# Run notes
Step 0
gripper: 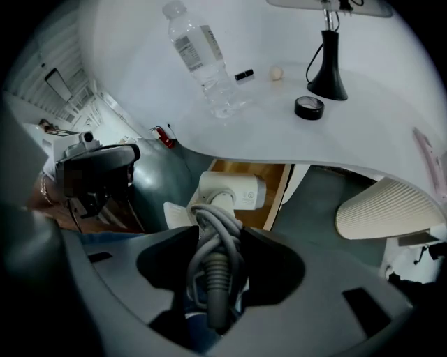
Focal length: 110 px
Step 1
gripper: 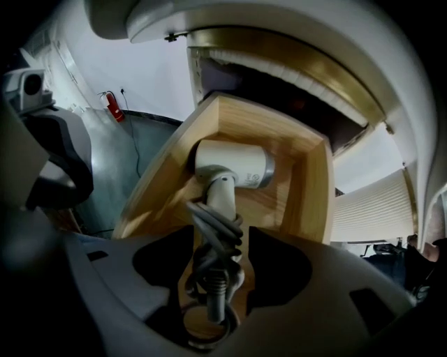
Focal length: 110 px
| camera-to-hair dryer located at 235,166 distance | 14 cm. |
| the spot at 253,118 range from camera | 17 cm. |
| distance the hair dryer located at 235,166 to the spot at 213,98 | 11 cm. |
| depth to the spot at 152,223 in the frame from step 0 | 125 cm. |
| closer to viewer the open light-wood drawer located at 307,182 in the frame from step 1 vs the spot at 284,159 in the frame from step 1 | The open light-wood drawer located at 307,182 in the frame from step 1. |
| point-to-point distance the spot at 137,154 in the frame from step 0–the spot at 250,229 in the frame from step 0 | 16 cm. |
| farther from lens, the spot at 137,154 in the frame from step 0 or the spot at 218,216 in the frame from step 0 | The spot at 137,154 in the frame from step 0. |
